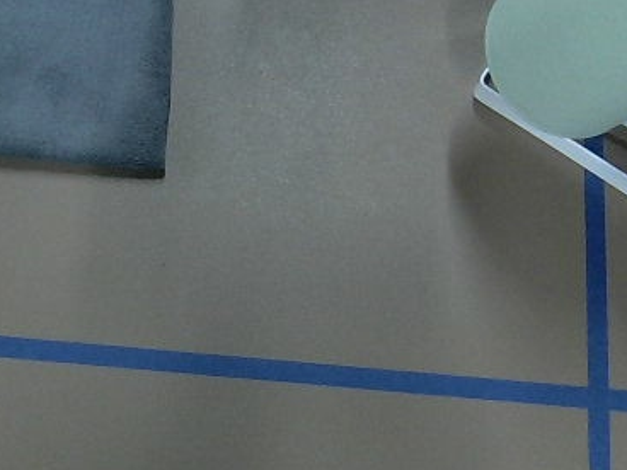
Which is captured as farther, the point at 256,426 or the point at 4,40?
the point at 4,40

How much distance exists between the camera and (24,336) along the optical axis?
0.367 metres

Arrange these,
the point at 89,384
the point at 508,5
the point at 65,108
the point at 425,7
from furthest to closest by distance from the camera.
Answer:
the point at 425,7, the point at 65,108, the point at 89,384, the point at 508,5

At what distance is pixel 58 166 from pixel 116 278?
0.216ft

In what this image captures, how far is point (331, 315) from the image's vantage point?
38.0 cm

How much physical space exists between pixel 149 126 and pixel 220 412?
144mm

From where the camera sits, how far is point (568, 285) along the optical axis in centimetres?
39.3

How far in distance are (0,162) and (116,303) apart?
9.4 cm

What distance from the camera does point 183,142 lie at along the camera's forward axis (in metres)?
0.397

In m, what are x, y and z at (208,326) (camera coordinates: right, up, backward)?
(-0.050, -0.044, -0.374)

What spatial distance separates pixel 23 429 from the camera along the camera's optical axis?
35.6 centimetres

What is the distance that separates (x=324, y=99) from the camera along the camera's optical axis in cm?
40.8

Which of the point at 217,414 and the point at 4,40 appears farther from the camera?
the point at 4,40

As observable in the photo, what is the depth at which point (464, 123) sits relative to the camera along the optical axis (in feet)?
1.347

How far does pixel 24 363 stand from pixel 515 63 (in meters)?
0.257

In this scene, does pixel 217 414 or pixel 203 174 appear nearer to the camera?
pixel 217 414

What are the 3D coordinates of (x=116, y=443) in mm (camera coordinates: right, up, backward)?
(-91, -96, -358)

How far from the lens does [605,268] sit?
39.7cm

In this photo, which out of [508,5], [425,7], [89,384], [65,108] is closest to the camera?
[508,5]

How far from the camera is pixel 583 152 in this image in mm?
401

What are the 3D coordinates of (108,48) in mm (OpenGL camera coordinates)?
(-104, 95, -396)

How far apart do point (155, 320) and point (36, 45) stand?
6.08 inches

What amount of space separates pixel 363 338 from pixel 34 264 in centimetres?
16.3
